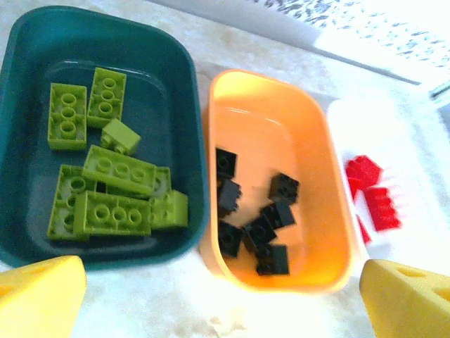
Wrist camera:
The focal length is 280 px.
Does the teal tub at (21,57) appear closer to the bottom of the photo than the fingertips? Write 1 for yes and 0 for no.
0
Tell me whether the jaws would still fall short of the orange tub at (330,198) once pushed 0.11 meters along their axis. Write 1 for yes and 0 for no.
1
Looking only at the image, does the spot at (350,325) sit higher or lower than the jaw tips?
lower
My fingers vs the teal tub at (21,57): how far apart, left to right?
0.177 meters left
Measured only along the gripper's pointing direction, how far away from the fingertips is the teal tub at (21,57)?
0.189 meters
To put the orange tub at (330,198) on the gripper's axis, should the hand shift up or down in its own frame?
down
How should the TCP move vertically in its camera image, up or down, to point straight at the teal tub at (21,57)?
up
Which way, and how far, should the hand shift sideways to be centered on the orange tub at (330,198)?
0.128 meters right
